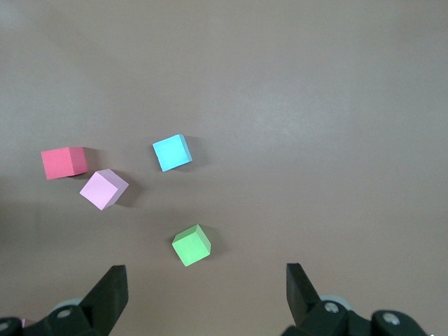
The green block seen at (192, 245) — left of the gripper or not?
(A) Yes
(B) No
Answer:
(A)
I'd like the distance from the camera to the green block seen at (192, 245).
(A) 0.573 m
(B) 0.122 m
(C) 0.342 m
(D) 0.204 m
Answer:
(A)
